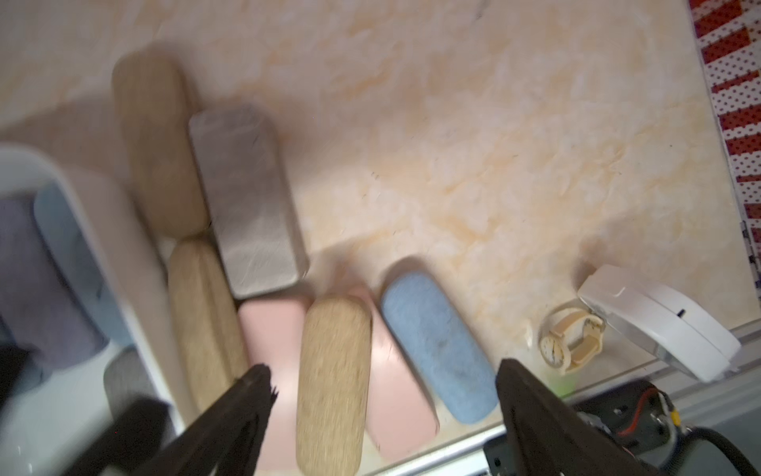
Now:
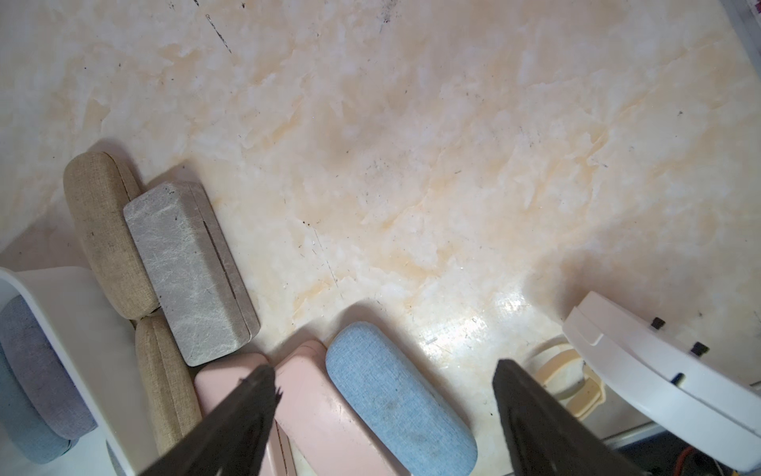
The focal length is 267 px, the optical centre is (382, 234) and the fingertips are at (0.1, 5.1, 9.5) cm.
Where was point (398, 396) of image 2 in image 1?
[448, 336]
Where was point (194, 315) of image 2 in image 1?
[254, 242]
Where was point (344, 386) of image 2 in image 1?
[400, 324]
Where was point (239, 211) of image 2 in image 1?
[308, 151]
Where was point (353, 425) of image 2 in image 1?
[400, 363]
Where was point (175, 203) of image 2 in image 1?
[256, 126]
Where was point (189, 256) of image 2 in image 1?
[261, 181]
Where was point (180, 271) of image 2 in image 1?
[248, 195]
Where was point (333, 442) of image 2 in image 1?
[379, 378]
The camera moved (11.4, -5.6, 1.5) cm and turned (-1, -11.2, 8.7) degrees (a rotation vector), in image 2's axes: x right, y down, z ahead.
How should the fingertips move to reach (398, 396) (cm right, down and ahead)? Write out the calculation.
Same point in image 1: (448, 336)
Lens distortion: small
Corrected for the turn = (448, 336) rotated by (1, 11.2, -8.7) degrees = (522, 322)
Shift in x = 522 - 398 = 124 px
Pixels from centre = 522 - 382 = 140 px
Depth = (focal length × move right - pixels from centre × move ahead) / shift = (267 × 11.4 - 140 × 1.5) / 124 = (3043.8 - 210) / 124 = 2833.8 / 124 = 22.9 cm
Right of the camera ≈ 1.3 cm
Down from the camera ≈ 13.0 cm
Offset = (right, down, depth) - fingertips = (1.3, 13.0, 22.9) - (0.1, 5.1, 9.5) = (1.2, 7.9, 13.4) cm
Between the fingers? no
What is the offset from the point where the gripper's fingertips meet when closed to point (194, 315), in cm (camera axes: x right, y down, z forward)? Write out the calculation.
Same point in image 1: (254, 242)
Lens distortion: small
Corrected for the turn = (254, 242) rotated by (1, 11.2, -8.7) degrees = (315, 251)
Shift in x = 315 - 194 = 121 px
Pixels from centre = 315 - 382 = -67 px
Depth = (focal length × move right - pixels from centre × move ahead) / shift = (267 × 11.4 - (-67) × 1.5) / 121 = (3043.8 - (-100.5)) / 121 = 3144.3 / 121 = 26.0 cm
Right of the camera ≈ -18.4 cm
Down from the camera ≈ 7.4 cm
Offset = (right, down, depth) - fingertips = (-18.4, 7.4, 26.0) - (0.1, 5.1, 9.5) = (-18.5, 2.3, 16.5) cm
Between the fingers? no
